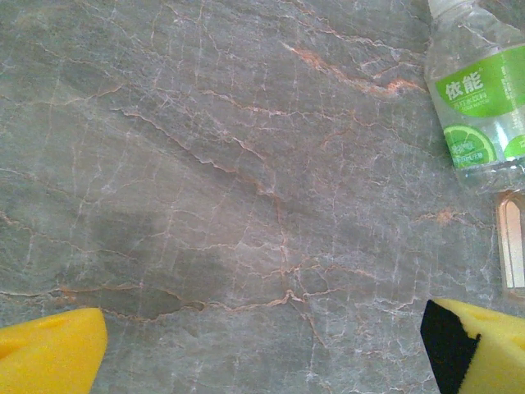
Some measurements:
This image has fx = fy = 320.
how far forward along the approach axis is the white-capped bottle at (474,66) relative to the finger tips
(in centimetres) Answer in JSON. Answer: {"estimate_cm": 17.8}
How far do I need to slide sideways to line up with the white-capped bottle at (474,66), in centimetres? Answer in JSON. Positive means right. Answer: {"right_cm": 14.9}
